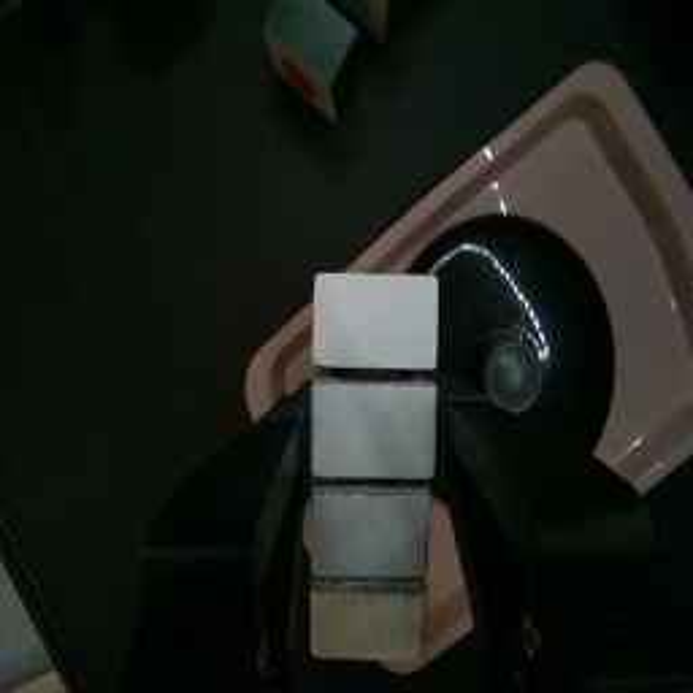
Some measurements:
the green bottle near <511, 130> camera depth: not in this picture
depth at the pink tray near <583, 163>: 22.0 cm
